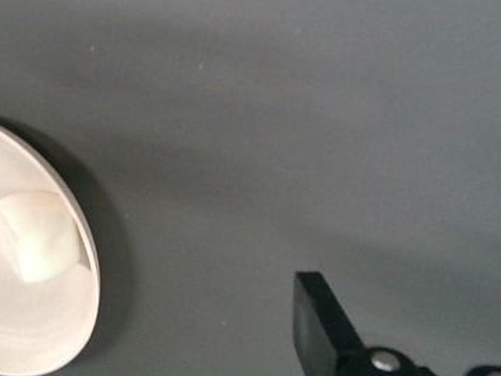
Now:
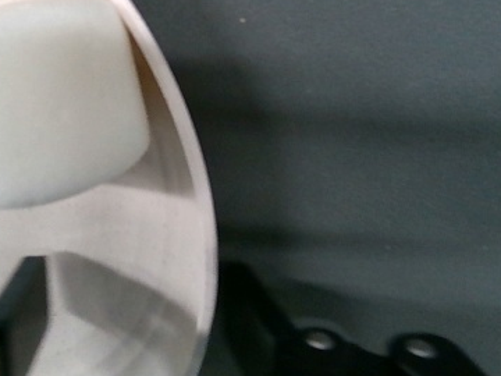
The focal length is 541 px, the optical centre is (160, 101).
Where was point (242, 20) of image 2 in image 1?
[123, 215]
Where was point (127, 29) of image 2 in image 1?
[75, 220]
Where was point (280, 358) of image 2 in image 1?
on the gripper
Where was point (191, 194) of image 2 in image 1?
[95, 274]
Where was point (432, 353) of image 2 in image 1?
on the gripper
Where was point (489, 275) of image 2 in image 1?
[203, 326]
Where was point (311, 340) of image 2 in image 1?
on the gripper
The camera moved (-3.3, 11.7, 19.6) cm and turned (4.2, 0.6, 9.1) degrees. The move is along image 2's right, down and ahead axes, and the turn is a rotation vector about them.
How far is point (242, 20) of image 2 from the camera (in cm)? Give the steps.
Match in image 1: (123, 215)
Lens distortion: small
Corrected for the turn = (123, 215) rotated by (-4.2, -0.6, -9.1) degrees = (139, 262)
Parallax in y = 262 - 20 = 242 px
Pixels from centre = 262 - 101 = 161 px
Depth = (focal length * move down - pixels from centre * move ahead) / parallax = (541 * 11.7 - 161 * 19.6) / 242 = (6329.7 - 3155.6) / 242 = 3174.1 / 242 = 13.1 cm
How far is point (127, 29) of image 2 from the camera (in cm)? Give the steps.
Match in image 1: (75, 220)
Lens distortion: small
Corrected for the turn = (75, 220) rotated by (-4.2, -0.6, -9.1) degrees = (91, 275)
Parallax in y = 275 - 29 = 246 px
Pixels from centre = 275 - 101 = 174 px
Depth = (focal length * move down - pixels from centre * move ahead) / parallax = (541 * 11.7 - 174 * 19.6) / 246 = (6329.7 - 3410.4) / 246 = 2919.3 / 246 = 11.9 cm
